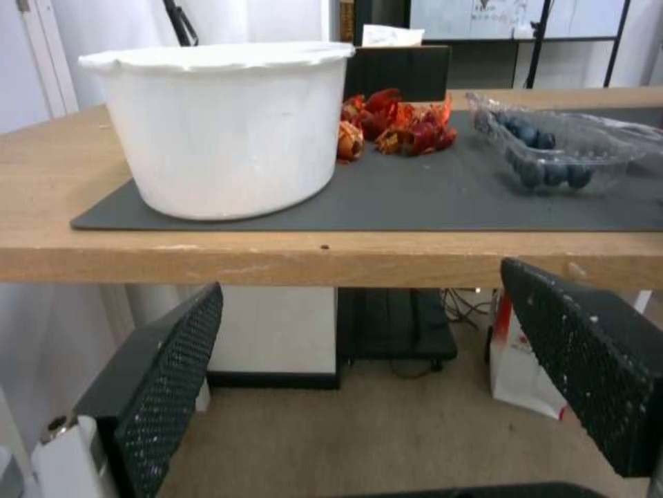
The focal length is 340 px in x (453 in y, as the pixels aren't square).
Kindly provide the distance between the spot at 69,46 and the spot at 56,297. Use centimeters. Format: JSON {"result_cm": 46.6}
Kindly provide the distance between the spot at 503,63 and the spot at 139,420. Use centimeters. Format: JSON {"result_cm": 306.8}
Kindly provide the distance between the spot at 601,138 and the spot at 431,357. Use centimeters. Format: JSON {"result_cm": 96.4}
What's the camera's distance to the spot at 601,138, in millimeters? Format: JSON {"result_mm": 313}
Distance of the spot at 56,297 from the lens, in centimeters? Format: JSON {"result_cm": 73.1}
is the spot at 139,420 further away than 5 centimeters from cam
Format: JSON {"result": true}
